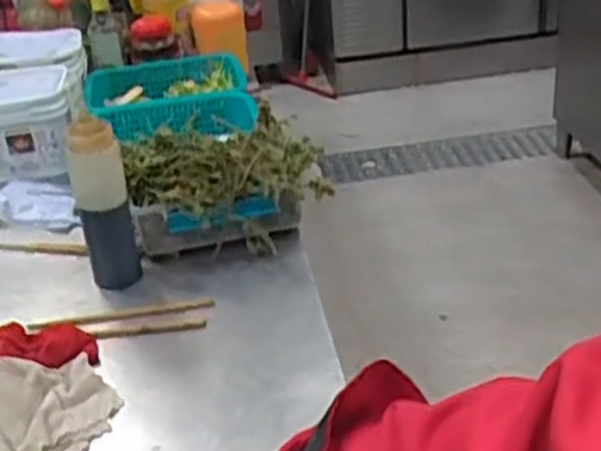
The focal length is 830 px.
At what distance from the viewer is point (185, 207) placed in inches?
42.69

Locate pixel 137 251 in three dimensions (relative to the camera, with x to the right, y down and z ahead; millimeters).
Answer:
(-224, 36, 1132)

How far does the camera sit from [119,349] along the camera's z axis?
3.226ft

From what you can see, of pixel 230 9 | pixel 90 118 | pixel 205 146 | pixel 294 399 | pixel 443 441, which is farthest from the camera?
pixel 230 9

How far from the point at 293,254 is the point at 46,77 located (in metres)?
0.606

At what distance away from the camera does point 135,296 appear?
3.559ft

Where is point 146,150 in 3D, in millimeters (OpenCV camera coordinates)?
(-209, -102, 1115)

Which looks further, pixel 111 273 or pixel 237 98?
pixel 237 98

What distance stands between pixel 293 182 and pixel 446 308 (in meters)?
1.426

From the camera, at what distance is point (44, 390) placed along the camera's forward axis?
90.2 centimetres

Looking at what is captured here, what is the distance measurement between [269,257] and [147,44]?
0.650 m

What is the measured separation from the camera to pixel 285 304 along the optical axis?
1.039 metres

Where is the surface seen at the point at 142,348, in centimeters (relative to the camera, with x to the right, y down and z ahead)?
(-19.1, 14.8, 99.2)

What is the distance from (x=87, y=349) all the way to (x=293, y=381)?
269 mm

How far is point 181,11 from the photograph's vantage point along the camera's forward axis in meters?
1.691

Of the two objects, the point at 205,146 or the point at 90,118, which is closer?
the point at 90,118

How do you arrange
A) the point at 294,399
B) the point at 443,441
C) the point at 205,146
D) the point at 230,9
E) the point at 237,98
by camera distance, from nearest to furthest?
the point at 443,441 < the point at 294,399 < the point at 205,146 < the point at 237,98 < the point at 230,9

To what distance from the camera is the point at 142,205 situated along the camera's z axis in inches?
44.48

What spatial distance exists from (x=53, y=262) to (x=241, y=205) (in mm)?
299

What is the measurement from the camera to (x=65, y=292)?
3.688 feet

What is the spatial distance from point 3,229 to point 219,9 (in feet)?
2.104

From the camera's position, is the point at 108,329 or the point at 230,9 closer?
the point at 108,329

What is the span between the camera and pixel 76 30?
163.2 cm
